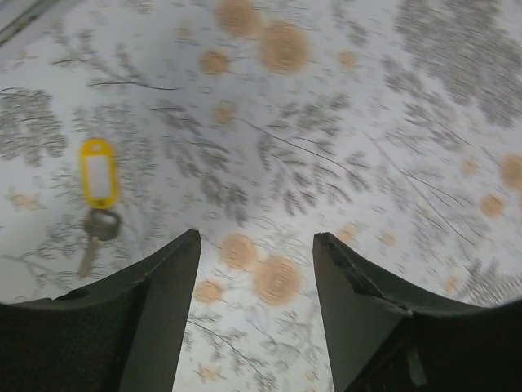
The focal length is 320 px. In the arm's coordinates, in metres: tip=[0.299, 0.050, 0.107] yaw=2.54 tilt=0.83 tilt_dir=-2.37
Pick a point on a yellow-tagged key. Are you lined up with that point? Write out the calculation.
Yellow-tagged key: pixel (96, 153)
Where the gripper would land if it went straight down: (230, 216)
Error right in the image ≈ -0.096 m
Error up in the image ≈ 0.047 m
Image right, in the arm's axes = (cos(yaw), sin(yaw)) = (cos(2.54), sin(2.54)) = (-0.824, 0.566)
Image up, in the arm's axes = (-sin(yaw), cos(yaw)) = (-0.566, -0.824)
Move = error right × image right + error up × image up = -0.096 × (-0.824, 0.566) + 0.047 × (-0.566, -0.824) = (0.053, -0.093) m
Goal = tip + move = (0.299, 0.050) + (0.053, -0.093) = (0.352, -0.043) m
Length of the move = √(0.053² + (-0.093)²) = 0.107 m
Lined up (within 0.02 m)? 0.107 ≥ 0.02, so no
